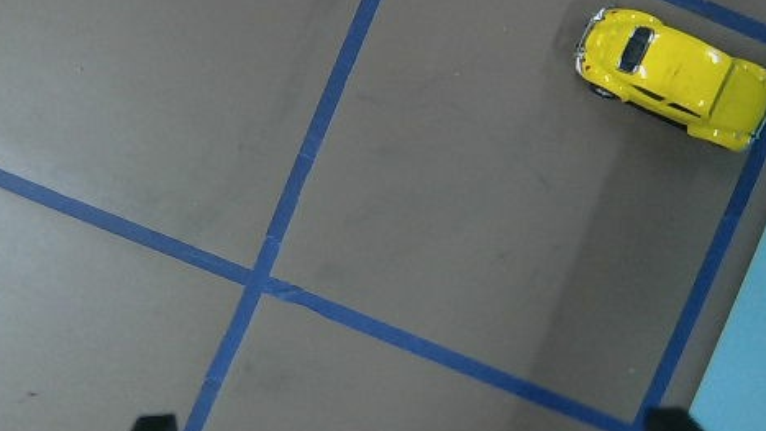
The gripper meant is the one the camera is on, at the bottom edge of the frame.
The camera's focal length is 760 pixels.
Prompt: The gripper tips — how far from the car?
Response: Around 29.9 cm to the car.

